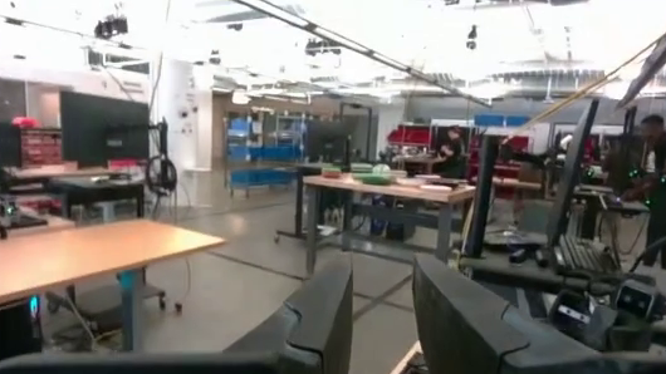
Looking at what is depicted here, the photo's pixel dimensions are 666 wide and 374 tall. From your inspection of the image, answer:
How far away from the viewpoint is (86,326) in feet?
7.891

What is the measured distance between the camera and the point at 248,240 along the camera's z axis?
4412mm

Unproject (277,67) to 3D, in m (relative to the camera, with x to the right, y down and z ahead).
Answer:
(-0.683, -1.470, 5.056)

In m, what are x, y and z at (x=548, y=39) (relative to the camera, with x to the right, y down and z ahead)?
(2.325, -1.593, 4.325)

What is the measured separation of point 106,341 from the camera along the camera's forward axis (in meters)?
2.294

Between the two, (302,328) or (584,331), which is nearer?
(302,328)

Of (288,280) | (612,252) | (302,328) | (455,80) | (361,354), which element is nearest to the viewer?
(302,328)

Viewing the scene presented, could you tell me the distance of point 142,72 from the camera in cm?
484.0

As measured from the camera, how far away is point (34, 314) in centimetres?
213.6

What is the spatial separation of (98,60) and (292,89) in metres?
2.157

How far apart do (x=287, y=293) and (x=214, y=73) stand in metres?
3.230

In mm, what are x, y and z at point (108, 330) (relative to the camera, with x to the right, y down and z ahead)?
(-1326, 852, 2410)

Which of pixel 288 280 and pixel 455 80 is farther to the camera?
pixel 455 80

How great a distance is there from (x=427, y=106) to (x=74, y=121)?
378.0cm

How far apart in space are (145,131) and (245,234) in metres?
1.969

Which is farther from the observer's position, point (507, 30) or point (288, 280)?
point (507, 30)

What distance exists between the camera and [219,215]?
523.1cm

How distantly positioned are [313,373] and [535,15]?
455.7cm

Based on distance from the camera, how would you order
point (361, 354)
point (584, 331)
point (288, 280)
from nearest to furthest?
point (584, 331), point (361, 354), point (288, 280)

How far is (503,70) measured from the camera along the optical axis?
4.734 meters

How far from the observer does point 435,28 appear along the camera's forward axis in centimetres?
426.6

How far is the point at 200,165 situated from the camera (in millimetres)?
5418

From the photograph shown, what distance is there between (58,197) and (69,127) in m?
0.446
